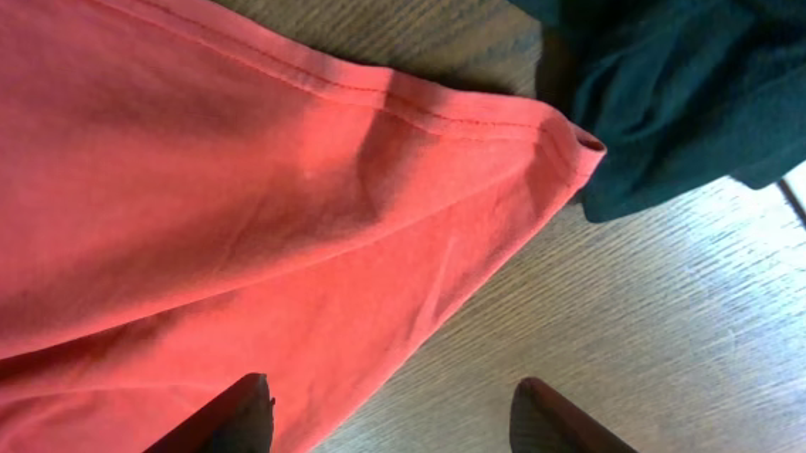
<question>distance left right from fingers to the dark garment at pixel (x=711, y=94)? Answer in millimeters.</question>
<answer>99 to the right</answer>
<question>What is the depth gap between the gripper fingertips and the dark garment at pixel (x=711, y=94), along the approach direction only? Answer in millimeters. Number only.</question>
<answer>74</answer>
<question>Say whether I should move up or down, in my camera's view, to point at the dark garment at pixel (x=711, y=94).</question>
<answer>up</answer>
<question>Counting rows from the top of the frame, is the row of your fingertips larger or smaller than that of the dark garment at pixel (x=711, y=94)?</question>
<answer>larger</answer>
